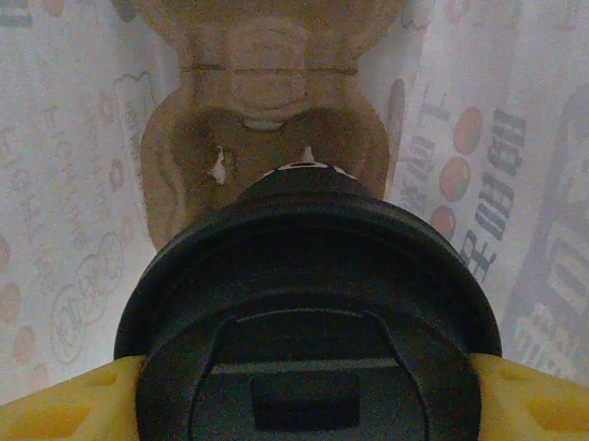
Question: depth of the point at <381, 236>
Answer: Approx. 0.09 meters.

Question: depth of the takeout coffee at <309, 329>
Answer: Approx. 0.07 meters.

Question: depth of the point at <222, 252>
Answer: Approx. 0.09 meters.

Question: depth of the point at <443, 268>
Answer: Approx. 0.09 meters.

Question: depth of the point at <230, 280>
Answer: Approx. 0.08 meters.

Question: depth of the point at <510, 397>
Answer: Approx. 0.07 meters.

